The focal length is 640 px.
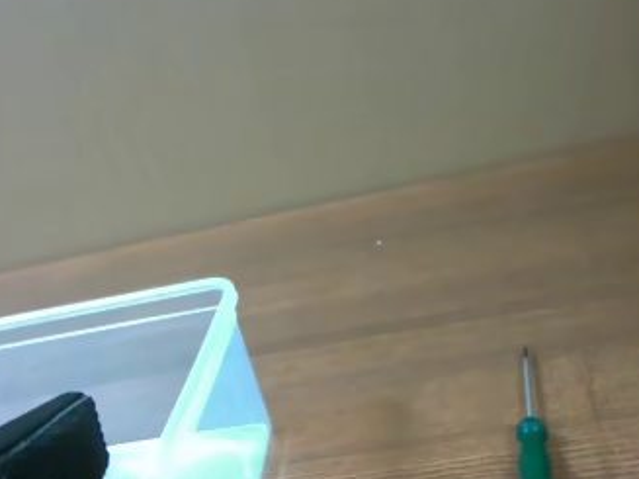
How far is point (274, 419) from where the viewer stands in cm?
38.7

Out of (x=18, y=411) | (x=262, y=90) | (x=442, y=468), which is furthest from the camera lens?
(x=262, y=90)

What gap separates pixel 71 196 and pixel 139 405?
34.4cm

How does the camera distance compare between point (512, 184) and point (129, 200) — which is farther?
point (129, 200)

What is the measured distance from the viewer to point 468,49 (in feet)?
1.783

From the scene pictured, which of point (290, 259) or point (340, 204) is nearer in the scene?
point (290, 259)

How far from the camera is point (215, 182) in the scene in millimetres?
642

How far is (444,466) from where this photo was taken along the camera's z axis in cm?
31.7

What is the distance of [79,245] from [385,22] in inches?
15.46

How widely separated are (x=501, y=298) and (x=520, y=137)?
0.732 ft

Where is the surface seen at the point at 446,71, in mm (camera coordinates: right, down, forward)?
(115, -152, 556)

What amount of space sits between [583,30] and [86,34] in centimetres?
43.9

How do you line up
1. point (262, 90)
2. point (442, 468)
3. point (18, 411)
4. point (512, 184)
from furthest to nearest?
point (262, 90) > point (512, 184) > point (18, 411) > point (442, 468)

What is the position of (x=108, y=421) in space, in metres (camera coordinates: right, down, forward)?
(-0.120, 0.105, 0.398)

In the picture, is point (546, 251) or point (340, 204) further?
point (340, 204)

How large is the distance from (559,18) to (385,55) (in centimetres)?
15.7

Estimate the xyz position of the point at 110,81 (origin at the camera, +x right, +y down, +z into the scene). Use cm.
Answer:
(-18.8, -14.5, 60.1)

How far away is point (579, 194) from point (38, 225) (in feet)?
1.750

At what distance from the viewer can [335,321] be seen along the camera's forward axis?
1.494 feet

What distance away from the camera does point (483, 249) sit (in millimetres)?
476

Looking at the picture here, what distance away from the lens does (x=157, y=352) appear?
368 mm

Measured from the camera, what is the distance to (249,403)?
34.6 centimetres

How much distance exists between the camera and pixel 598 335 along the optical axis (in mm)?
357
